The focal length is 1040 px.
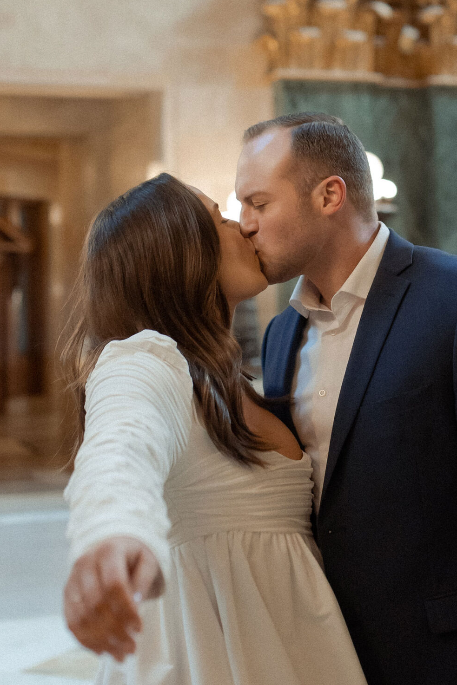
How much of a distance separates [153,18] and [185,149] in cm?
101

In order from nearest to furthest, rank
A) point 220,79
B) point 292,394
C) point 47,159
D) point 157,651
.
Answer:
1. point 157,651
2. point 292,394
3. point 220,79
4. point 47,159

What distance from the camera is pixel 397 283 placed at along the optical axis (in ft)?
6.41

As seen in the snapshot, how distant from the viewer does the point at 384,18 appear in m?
8.08

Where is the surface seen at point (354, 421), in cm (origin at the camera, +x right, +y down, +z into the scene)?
(23, 14, 188)

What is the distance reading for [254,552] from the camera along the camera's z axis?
1815 mm

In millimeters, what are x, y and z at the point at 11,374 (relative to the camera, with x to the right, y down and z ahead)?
(-3617, 521, 17622)

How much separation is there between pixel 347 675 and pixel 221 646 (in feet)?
0.80

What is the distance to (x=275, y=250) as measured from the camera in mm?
1987

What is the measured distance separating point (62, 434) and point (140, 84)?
396 cm

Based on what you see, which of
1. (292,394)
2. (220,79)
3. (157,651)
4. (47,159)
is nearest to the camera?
(157,651)

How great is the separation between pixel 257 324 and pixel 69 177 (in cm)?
561

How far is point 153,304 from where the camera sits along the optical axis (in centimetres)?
182

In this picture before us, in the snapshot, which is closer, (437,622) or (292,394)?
(437,622)

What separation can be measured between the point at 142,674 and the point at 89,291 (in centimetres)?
65

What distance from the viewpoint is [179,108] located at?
781cm

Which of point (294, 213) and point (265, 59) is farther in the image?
point (265, 59)

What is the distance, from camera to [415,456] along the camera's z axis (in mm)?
1824

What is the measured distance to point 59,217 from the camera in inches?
558

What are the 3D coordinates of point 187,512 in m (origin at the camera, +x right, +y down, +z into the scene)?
(-0.07, 0.29, 1.79)

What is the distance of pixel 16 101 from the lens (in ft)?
35.3

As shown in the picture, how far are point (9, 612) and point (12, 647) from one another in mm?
576
